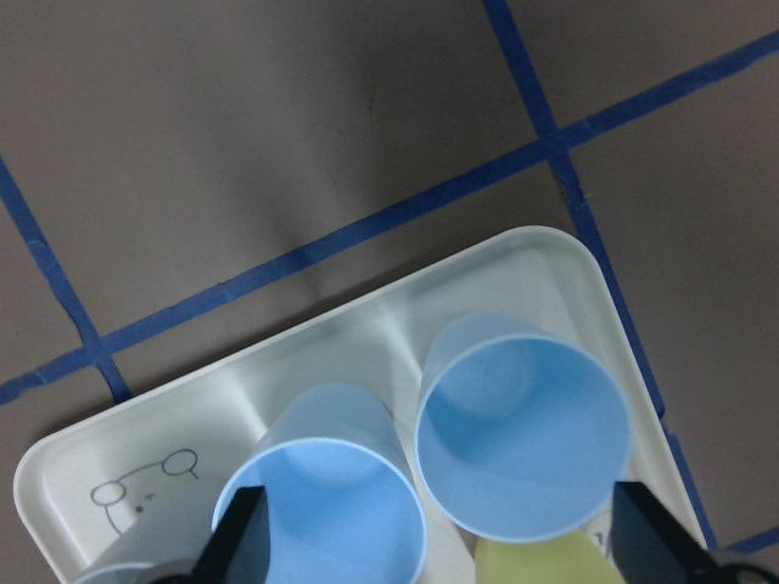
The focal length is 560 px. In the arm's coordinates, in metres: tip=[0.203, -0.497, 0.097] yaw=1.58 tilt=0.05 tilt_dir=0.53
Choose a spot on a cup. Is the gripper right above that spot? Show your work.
Cup: at (523, 425)
Spot straight below the gripper: (414, 373)
Offset right in the image: about 0.049 m
Offset up in the image: about -0.019 m
Image right, in the arm's axes = (cos(yaw), sin(yaw)) = (cos(1.58), sin(1.58)) = (-0.009, 1.000)
Image up, in the arm's axes = (-sin(yaw), cos(yaw)) = (-1.000, -0.009)
Move = offset right * image right + offset up * image up = 0.049 * (-0.009, 1.000) + (-0.019) * (-1.000, -0.009) = (0.019, 0.049) m
New position = tip + move = (0.203, -0.497) + (0.019, 0.049) = (0.222, -0.448) m
Distance to move = sqrt(0.019^2 + 0.049^2) = 0.053 m
Lined up (within 0.02 m)? 0.053 >= 0.02, so no
